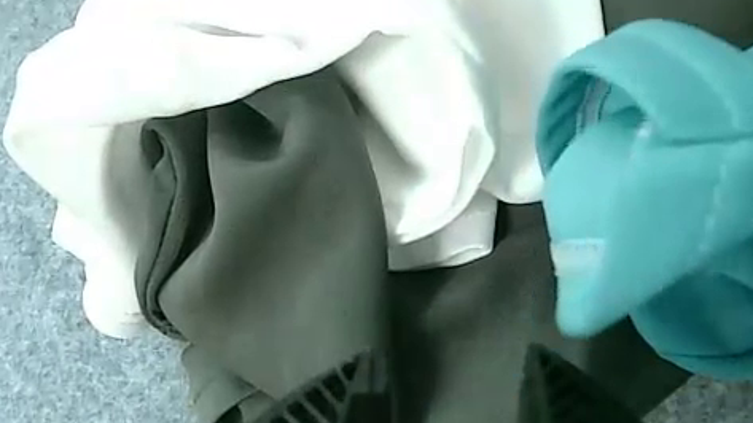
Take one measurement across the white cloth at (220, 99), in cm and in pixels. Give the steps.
True span ≈ 16.1 cm
Edge pixels: (7, 146), (601, 16)
Span in pixels = √((601 − 7)² + (146 − 16)²) = 608 px
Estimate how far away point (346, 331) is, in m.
0.170
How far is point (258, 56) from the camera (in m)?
0.177
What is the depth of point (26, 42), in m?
0.354
